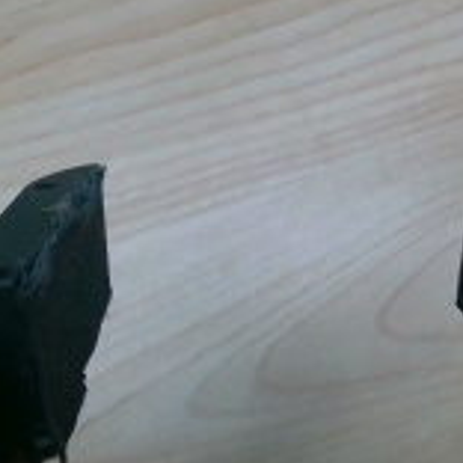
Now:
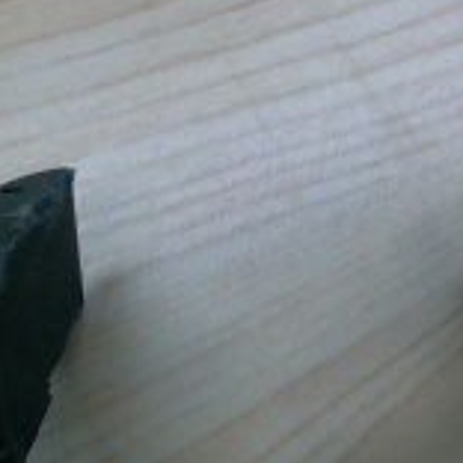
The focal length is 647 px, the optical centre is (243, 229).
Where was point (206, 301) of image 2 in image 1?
[186, 250]
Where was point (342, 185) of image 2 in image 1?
[284, 178]
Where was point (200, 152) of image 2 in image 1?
[188, 157]
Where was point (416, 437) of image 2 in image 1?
[322, 335]
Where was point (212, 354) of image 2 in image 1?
[188, 283]
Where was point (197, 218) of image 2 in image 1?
[183, 198]
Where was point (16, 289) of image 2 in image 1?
on the gripper
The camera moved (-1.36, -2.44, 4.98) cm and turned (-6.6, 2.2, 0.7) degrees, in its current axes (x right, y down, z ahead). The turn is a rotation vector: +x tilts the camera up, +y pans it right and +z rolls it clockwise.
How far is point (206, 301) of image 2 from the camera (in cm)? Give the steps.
Match in image 1: (186, 250)
Lens distortion: small
Without the rotation = (186, 250) rotated by (6.6, -2.2, -0.7) degrees = (160, 176)
Parallax in y = 176 − 301 = -125 px
Pixels from centre = 176 − 229 = -53 px
Depth = (focal length × move down − pixels from centre × move ahead) / parallax = (647 × (-2.44) − (-53) × 4.98) / (-125) = (-1578.68 − (-263.94)) / (-125) = -1314.74 / (-125) = 10.5 cm
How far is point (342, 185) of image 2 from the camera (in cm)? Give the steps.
Match in image 1: (284, 178)
Lens distortion: small
Without the rotation = (284, 178) rotated by (6.6, -2.2, -0.7) degrees = (258, 102)
Parallax in x = 258 − 342 = -84 px
Pixels from centre = 258 − 243 = 15 px
Depth = (focal length × move right − pixels from centre × move ahead) / parallax = (647 × (-1.36) − 15 × 4.98) / (-84) = (-879.92 − 74.7) / (-84) = -954.62 / (-84) = 11.4 cm
